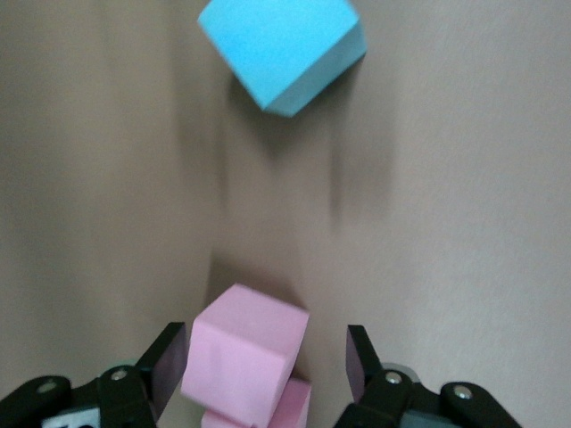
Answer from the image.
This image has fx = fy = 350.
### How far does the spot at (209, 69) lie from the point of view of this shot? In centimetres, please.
24.0 centimetres

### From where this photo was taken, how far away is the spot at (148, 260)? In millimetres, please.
288 millimetres

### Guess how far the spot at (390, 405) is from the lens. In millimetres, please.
96 millimetres

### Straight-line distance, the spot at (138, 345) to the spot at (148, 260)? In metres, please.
0.085 metres

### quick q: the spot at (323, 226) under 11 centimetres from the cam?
no

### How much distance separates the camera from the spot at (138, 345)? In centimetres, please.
31.1 centimetres

